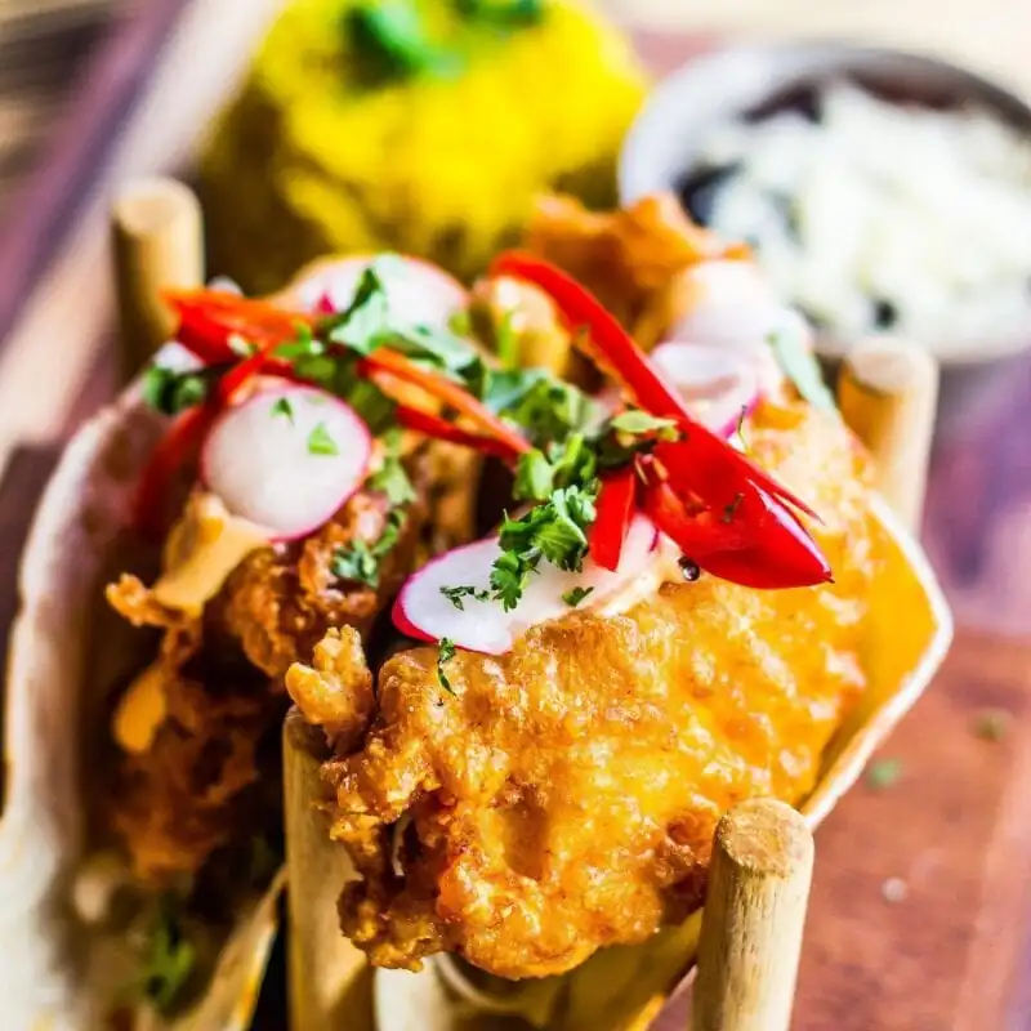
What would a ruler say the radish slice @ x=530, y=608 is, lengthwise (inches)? 1.2 inches
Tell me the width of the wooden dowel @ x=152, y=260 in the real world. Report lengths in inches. 0.5 inches
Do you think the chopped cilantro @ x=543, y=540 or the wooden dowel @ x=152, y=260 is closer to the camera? The chopped cilantro
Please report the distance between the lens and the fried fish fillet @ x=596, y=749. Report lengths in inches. 10.9 inches
